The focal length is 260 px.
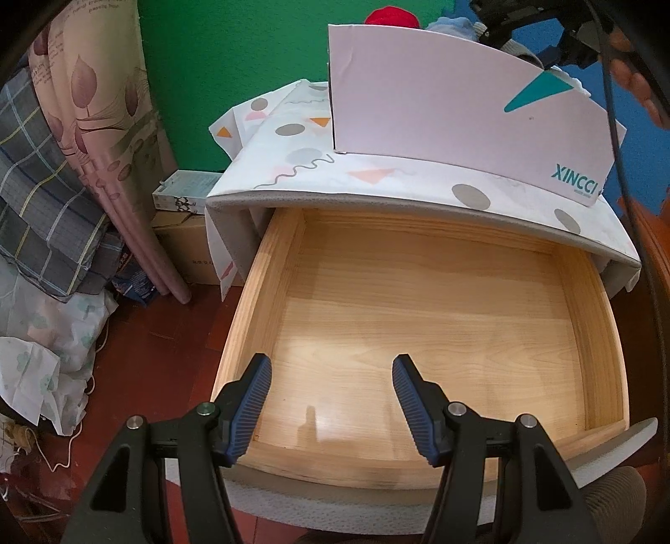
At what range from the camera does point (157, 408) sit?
493 millimetres

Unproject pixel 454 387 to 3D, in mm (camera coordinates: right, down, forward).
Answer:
(122, 99, 221)

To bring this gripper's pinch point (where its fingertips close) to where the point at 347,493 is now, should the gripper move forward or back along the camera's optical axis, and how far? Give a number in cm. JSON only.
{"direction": "back", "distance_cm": 2.2}

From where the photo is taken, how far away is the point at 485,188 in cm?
16.8

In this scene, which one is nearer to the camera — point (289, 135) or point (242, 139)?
point (289, 135)

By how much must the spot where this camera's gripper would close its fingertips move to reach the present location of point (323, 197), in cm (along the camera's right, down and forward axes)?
(-0.5, -9.6, 3.8)

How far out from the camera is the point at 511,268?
0.292m

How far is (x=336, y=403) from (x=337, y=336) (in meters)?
0.069

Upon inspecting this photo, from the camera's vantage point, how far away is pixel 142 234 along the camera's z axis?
1.351 feet

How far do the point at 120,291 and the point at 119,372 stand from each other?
0.812 ft

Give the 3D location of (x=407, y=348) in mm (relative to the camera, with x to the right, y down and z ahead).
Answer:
(77, 62, 247)

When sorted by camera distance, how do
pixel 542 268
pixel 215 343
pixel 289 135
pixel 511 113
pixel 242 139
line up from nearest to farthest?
pixel 511 113, pixel 289 135, pixel 542 268, pixel 242 139, pixel 215 343

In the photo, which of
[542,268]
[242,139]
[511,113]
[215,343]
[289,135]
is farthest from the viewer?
[215,343]

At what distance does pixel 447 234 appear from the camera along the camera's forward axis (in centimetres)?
31.8

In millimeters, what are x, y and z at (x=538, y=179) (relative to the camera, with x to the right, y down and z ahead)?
(194, -101, 166)

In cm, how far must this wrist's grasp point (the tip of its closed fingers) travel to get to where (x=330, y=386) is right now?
11.7

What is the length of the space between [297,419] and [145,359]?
61.2 cm

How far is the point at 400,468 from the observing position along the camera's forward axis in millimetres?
129

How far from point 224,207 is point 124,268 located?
591mm

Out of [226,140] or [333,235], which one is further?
[226,140]

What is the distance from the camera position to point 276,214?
0.258m

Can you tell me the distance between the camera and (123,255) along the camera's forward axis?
511 mm

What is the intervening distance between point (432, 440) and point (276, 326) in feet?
0.700

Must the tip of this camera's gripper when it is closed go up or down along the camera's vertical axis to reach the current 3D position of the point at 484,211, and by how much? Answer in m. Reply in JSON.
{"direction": "up", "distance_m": 0.089}

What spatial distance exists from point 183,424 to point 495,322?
0.305 metres

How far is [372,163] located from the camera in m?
0.186

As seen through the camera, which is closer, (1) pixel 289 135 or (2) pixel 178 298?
(1) pixel 289 135
